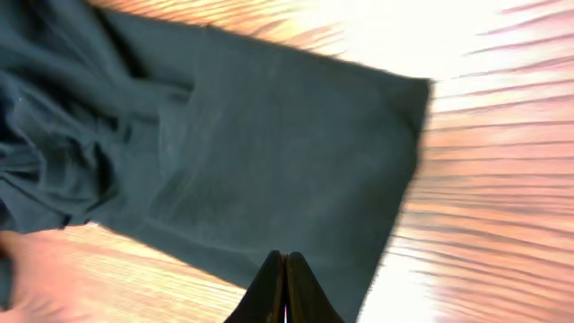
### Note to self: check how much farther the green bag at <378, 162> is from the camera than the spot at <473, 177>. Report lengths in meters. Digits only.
not in the image

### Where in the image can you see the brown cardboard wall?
brown cardboard wall not visible

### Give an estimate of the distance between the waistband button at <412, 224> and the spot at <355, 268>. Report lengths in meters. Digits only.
not in frame

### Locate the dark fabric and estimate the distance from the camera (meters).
<234, 152>, 0.225 metres

